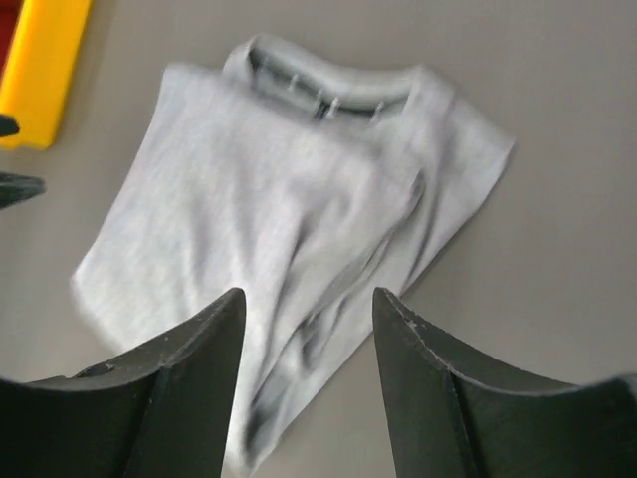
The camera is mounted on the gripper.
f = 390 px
Need to know the nearer one: pixel x=192, y=97 or pixel x=319, y=331.
[A] pixel x=192, y=97 [B] pixel x=319, y=331
B

Which has more distance from the camera: pixel x=586, y=304 or pixel x=137, y=51?
[A] pixel x=137, y=51 [B] pixel x=586, y=304
A

How far apart, point to point, are pixel x=586, y=304 and pixel x=398, y=212?
[A] 7.2 cm [B] 11.3 cm
B

Roughly how far is pixel x=514, y=42 from pixel x=137, y=51 in the actual scene?
[A] 116.2 cm [B] 63.5 cm [C] 34.7 cm
C

